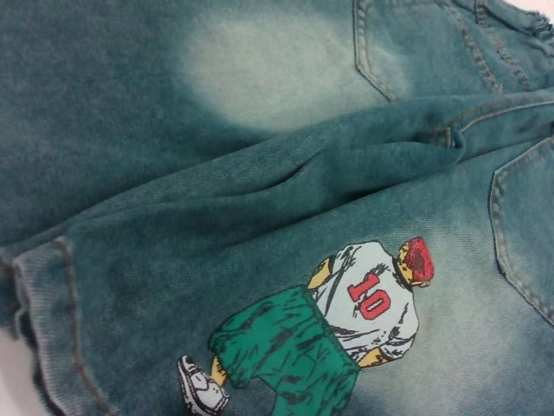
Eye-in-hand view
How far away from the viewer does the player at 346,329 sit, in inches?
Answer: 9.7in
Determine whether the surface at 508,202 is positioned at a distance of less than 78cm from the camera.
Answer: Yes
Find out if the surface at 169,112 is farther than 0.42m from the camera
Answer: No
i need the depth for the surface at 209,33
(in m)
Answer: 0.288m
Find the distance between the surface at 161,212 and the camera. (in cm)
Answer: 19.6cm
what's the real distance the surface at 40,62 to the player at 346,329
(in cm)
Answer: 18.0cm
